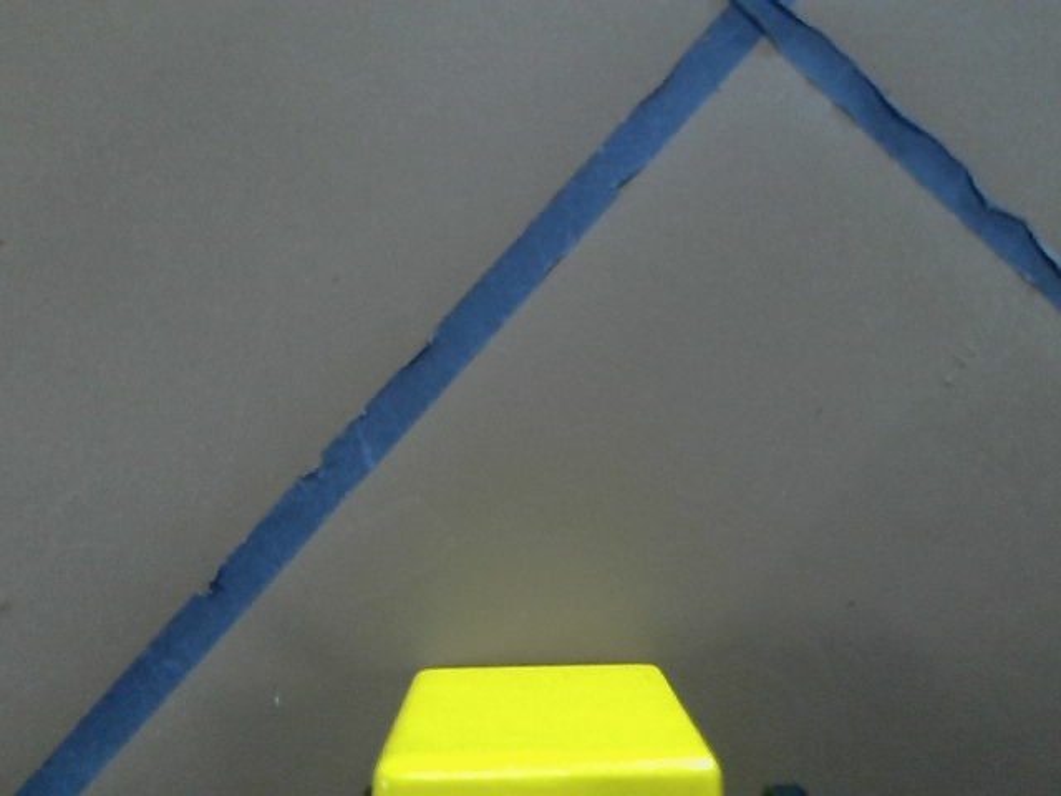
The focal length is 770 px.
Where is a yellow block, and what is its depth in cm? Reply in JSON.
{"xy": [547, 730], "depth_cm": 12.4}
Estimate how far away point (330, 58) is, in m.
0.158
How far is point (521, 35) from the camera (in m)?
0.160
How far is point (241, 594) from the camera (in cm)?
15.5
